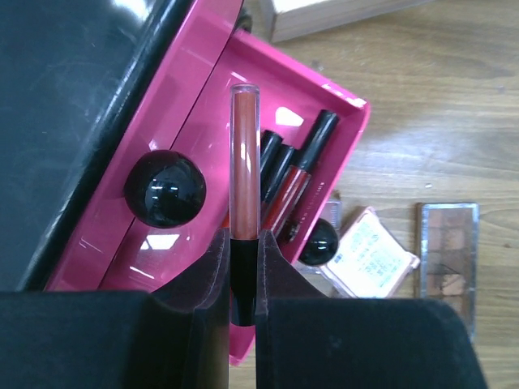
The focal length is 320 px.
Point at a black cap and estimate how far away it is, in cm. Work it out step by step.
Location: (327, 121)
Endpoints: (301, 169), (331, 111)
Size in the image = sqrt((331 - 301)^2 + (169 - 111)^2) = 65 px
Actual size: about 3.7 cm
Depth = focal length * actual size / size in the image = 320 * 3.7 / 65 = 18.2 cm
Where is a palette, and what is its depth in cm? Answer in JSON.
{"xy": [448, 226], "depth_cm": 27.6}
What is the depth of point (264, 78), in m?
0.188
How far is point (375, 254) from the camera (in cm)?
26.4
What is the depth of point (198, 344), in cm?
6.2
